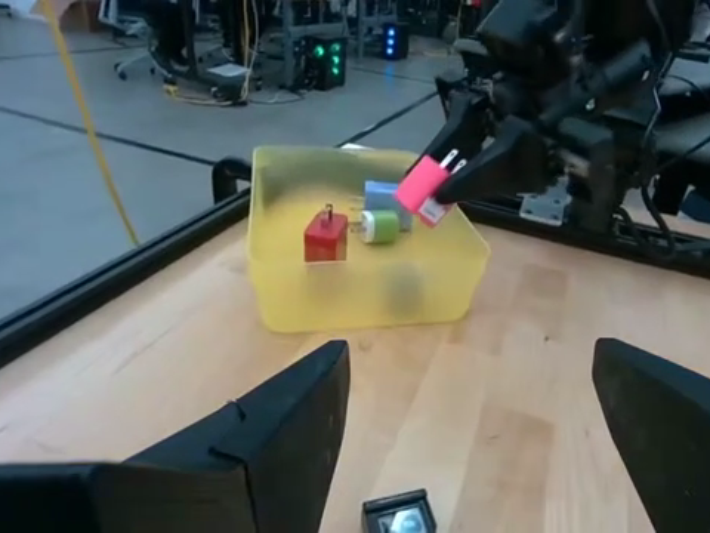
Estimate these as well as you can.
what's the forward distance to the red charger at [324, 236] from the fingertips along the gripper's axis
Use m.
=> 0.279 m
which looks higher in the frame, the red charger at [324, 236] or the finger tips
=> the red charger at [324, 236]
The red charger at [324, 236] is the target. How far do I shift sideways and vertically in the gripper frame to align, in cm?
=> left 9.3 cm / down 5.1 cm
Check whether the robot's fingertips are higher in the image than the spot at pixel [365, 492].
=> yes
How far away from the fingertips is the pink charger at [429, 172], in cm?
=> 24.8 cm
